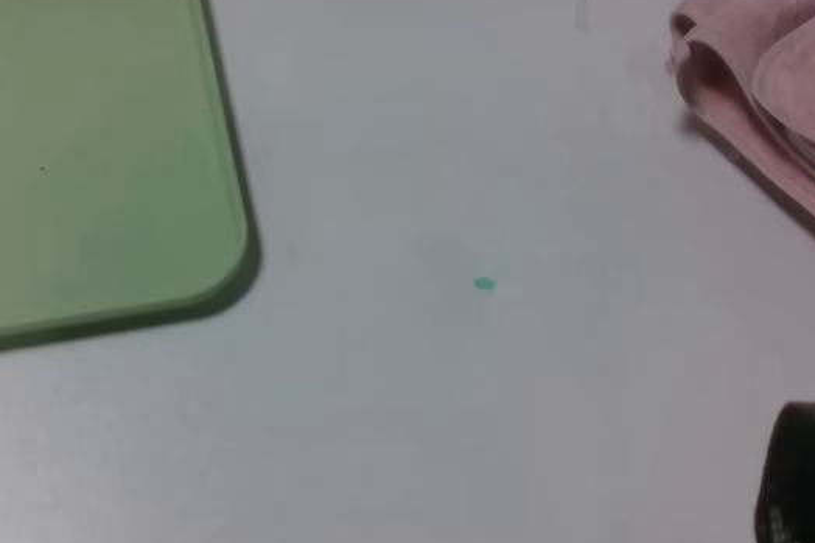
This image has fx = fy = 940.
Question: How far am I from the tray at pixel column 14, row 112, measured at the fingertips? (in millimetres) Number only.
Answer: 371

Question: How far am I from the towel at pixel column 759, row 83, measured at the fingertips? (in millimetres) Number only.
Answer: 367

